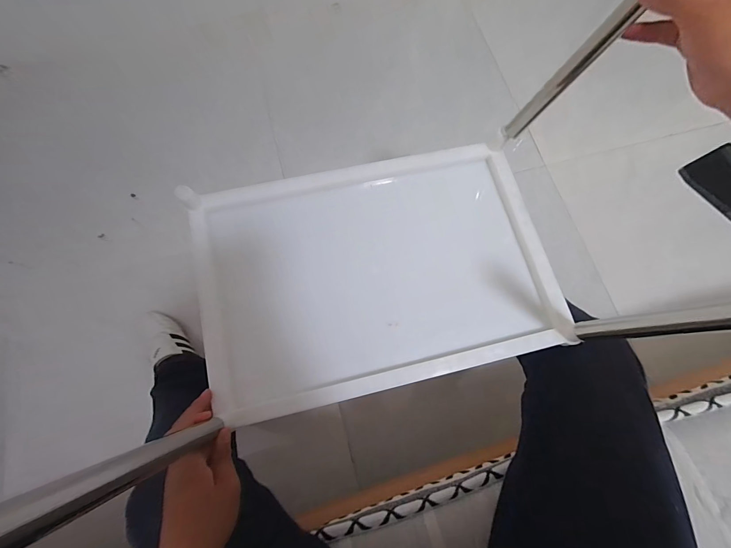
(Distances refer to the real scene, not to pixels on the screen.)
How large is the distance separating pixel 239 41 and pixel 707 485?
1482 millimetres

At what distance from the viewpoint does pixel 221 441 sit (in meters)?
0.328

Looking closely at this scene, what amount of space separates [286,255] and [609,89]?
1144mm

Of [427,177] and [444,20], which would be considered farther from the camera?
[444,20]

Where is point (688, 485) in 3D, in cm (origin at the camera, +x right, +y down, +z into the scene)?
(41.6, 27.2, 42.1)

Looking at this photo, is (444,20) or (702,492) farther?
(444,20)

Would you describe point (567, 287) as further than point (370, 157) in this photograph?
No

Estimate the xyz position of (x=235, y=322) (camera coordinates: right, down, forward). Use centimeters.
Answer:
(-16.0, 6.0, 40.2)

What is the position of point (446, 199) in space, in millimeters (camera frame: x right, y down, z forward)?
(111, -102, 447)

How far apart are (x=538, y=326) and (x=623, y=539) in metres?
0.225

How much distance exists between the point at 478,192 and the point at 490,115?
0.785 meters

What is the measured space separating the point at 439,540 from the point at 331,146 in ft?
3.235

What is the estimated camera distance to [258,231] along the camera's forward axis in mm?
429

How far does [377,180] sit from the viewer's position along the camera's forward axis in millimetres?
452

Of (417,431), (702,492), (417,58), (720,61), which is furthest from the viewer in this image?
(417,58)

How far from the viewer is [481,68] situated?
1.113 metres

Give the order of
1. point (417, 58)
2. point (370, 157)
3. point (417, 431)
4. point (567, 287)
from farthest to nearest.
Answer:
point (417, 58), point (370, 157), point (567, 287), point (417, 431)

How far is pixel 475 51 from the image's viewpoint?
3.736 feet

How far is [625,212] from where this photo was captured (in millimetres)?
948

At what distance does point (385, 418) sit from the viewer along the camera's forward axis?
779mm

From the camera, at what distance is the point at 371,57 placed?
1.179m

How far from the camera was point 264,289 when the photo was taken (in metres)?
0.423

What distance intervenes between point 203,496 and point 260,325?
180 mm
